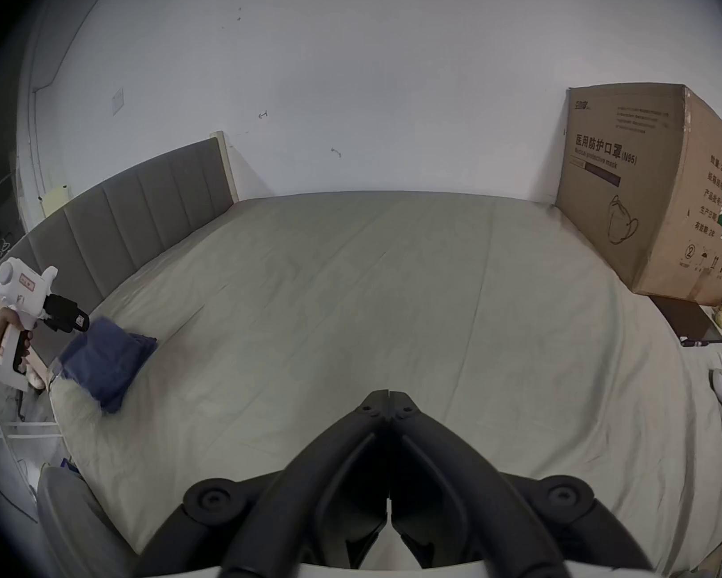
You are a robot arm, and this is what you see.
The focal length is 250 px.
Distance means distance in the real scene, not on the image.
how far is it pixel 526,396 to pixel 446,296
8.4 inches
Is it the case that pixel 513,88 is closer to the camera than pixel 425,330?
nope
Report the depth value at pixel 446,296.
16.2 inches
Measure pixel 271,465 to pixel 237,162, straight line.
51.2 inches
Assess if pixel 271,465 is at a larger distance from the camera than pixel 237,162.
nope
